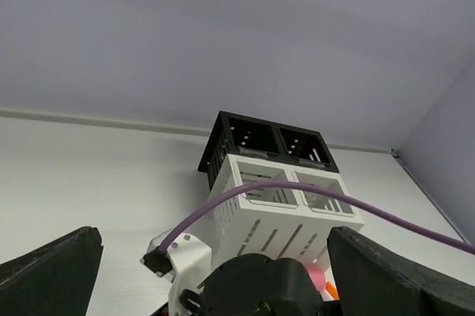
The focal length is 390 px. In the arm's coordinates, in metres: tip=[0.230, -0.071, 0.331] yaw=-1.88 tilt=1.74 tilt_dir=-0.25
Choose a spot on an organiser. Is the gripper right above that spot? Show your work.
Organiser: at (285, 211)
Where the gripper would land: below the image
Gap right in the image ≈ 0.148 m
Gap up in the image ≈ 0.253 m
Image right, in the arm's axes = (cos(yaw), sin(yaw)) = (cos(-1.88), sin(-1.88)) = (-0.304, -0.953)
Image up, in the arm's axes = (-sin(yaw), cos(yaw)) = (0.953, -0.304)
Move = gap right × image right + gap up × image up = 0.148 × (-0.304, -0.953) + 0.253 × (0.953, -0.304) = (0.196, -0.218) m
Goal = tip + move = (0.230, -0.071) + (0.196, -0.218) = (0.426, -0.289) m
Distance to move = √(0.196² + (-0.218)²) = 0.293 m
Lined up (within 0.02 m)? 0.293 ≥ 0.02, so no
